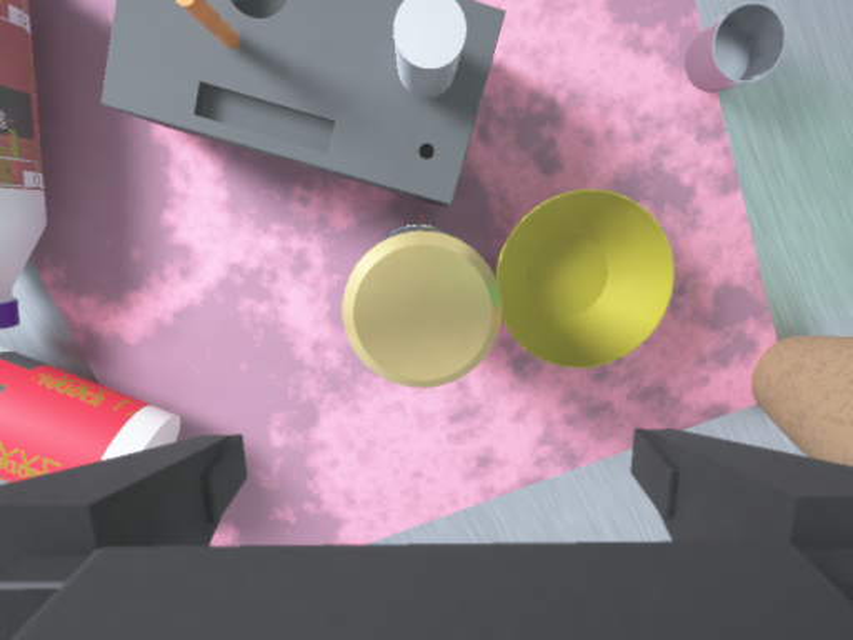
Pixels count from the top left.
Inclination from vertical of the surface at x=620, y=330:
35°
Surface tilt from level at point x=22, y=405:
46°
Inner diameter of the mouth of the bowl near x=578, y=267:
9.2 cm
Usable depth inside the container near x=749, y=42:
2.4 cm
